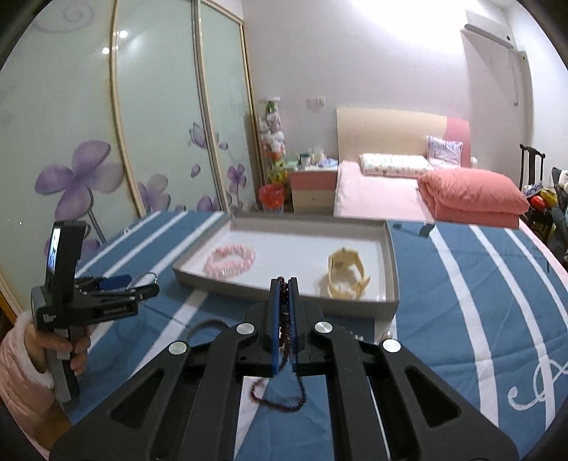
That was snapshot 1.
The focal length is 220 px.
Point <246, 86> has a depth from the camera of 193 centimetres.
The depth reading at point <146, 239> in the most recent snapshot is 49 centimetres.
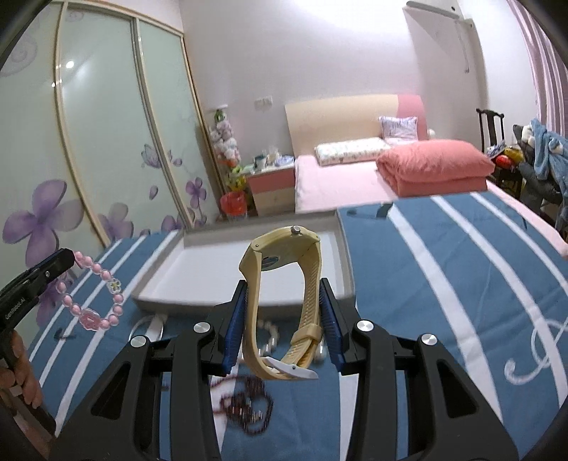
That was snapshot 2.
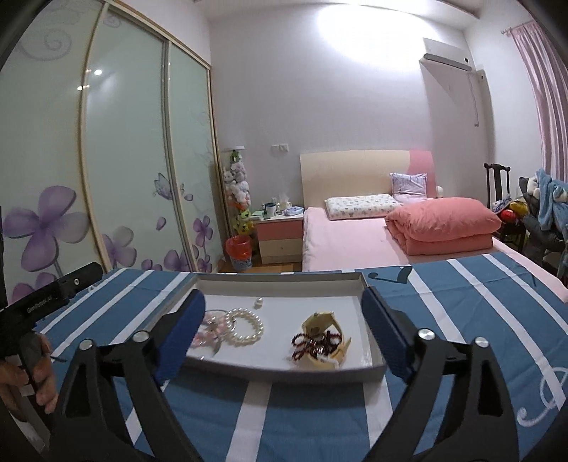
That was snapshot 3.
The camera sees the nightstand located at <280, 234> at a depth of 205 centimetres.
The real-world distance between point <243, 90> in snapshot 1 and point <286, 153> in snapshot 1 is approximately 84 centimetres.
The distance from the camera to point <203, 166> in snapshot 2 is 203 centimetres.
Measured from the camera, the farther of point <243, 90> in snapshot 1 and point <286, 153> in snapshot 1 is point <286, 153> in snapshot 1.
